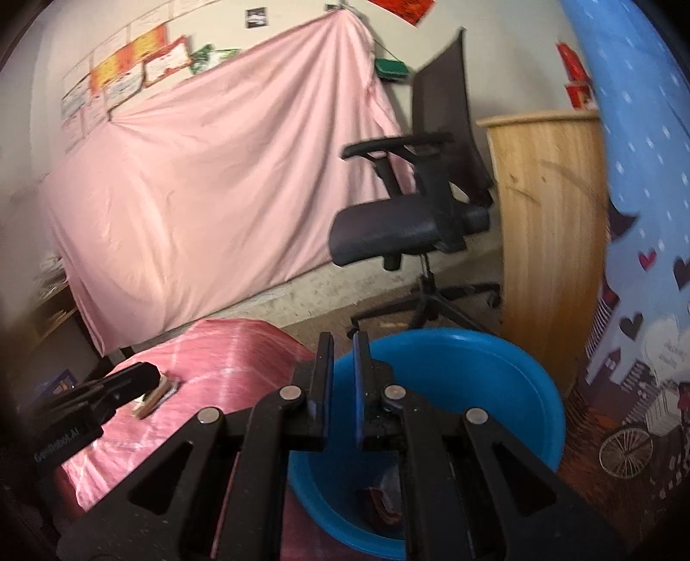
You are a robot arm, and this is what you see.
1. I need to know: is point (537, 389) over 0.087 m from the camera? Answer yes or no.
yes
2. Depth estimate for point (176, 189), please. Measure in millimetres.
987 mm
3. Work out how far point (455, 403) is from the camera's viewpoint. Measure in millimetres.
310 mm
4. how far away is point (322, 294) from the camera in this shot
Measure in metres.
1.322 m
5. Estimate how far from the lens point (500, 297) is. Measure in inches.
38.2 in
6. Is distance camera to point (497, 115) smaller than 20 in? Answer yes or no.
no
